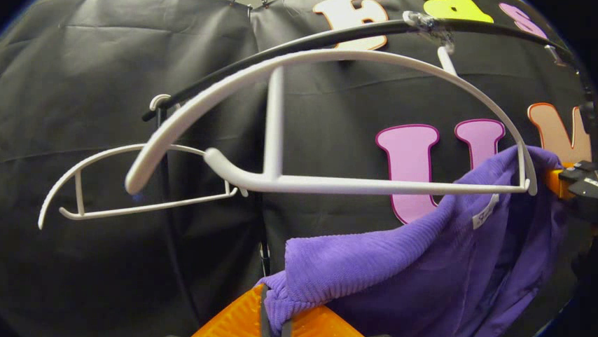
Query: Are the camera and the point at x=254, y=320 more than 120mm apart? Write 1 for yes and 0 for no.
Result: 0
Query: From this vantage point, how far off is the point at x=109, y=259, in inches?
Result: 10.6
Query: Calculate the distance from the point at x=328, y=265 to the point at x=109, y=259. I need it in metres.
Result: 0.420
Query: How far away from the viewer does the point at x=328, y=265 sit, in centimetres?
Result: 10.4
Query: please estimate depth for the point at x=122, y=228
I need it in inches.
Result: 11.9
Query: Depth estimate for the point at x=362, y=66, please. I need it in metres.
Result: 0.511
